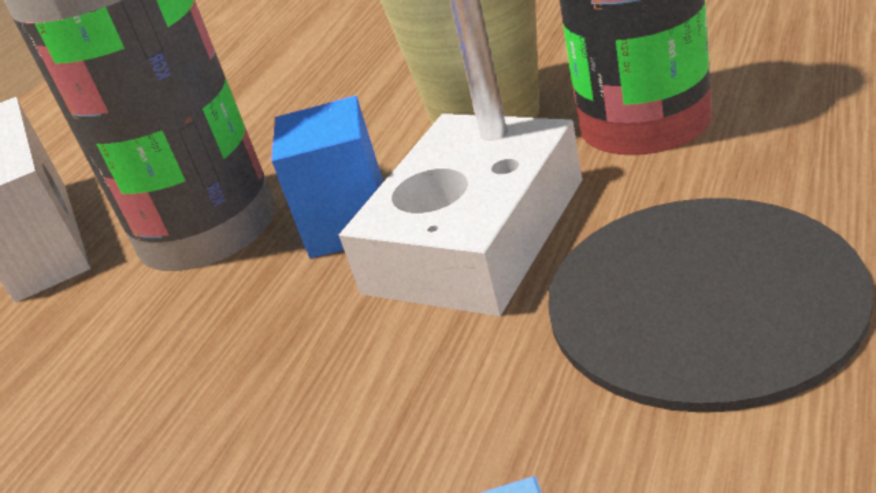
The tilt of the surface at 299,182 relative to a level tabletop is 90°.
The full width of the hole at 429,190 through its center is 2.8 cm.
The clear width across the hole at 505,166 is 1.0 cm.
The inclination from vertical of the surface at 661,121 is 1°.
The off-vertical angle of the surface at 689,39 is 0°.
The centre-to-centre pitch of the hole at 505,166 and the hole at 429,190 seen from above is 2.8 cm.
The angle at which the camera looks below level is 35°.
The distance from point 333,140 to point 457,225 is 6.1 cm.
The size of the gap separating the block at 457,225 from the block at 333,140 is 0.4 cm.
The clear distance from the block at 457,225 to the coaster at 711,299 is 1.3 cm.
